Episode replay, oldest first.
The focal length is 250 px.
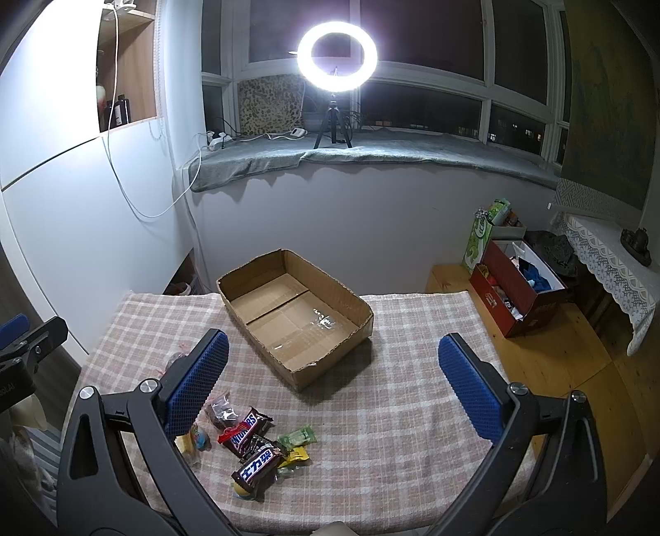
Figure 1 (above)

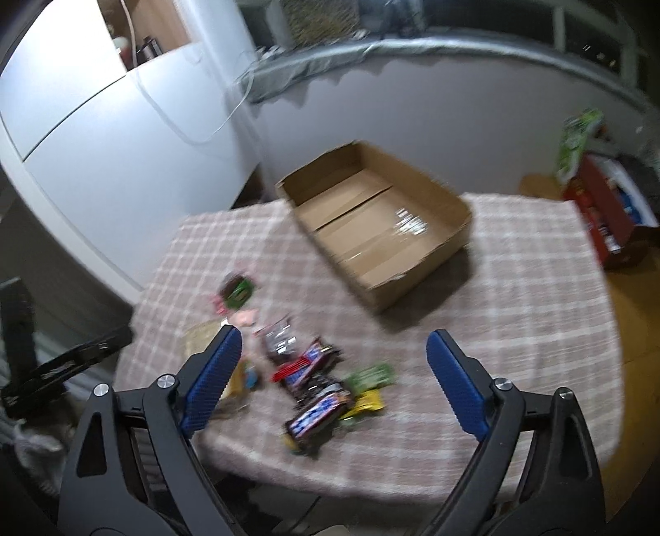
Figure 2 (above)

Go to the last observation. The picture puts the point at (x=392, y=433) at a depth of 20 centimeters.
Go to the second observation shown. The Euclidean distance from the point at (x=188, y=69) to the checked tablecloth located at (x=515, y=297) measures 88 centimeters.
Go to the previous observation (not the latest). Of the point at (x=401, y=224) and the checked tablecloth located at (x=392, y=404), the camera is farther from the point at (x=401, y=224).
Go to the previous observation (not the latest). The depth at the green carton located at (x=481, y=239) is 85 centimeters.
